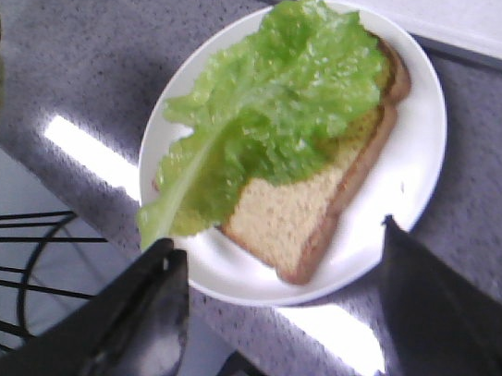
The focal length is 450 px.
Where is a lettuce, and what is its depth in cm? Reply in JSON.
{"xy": [271, 98], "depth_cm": 23.2}
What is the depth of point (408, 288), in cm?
9.3
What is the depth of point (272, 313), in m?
0.240
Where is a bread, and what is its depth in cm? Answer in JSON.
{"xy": [284, 224], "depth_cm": 23.2}
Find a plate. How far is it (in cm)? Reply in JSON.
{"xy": [398, 186], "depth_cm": 23.1}
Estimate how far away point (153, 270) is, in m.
0.094
